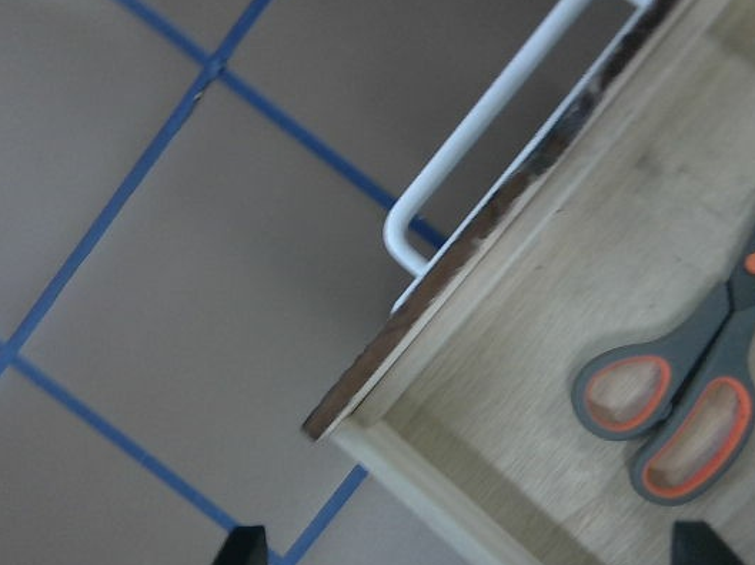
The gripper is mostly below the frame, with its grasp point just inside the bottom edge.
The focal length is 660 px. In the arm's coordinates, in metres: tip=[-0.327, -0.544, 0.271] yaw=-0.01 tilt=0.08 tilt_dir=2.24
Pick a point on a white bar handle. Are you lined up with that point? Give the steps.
White bar handle: pixel (560, 20)
Spot straight below the gripper: (455, 401)
Error right in the image ≈ 0.047 m
Error up in the image ≈ 0.176 m
Image right, in the arm's axes = (cos(yaw), sin(yaw)) = (cos(-0.01), sin(-0.01)) = (1.000, -0.010)
Image up, in the arm's axes = (-sin(yaw), cos(yaw)) = (0.010, 1.000)
Move = error right × image right + error up × image up = 0.047 × (1.000, -0.010) + 0.176 × (0.010, 1.000) = (0.049, 0.176) m
New position = tip + move = (-0.327, -0.544) + (0.049, 0.176) = (-0.278, -0.368) m
Length of the move = √(0.049² + 0.176²) = 0.183 m
Lined up (within 0.02 m)? 0.183 ≥ 0.02, so no
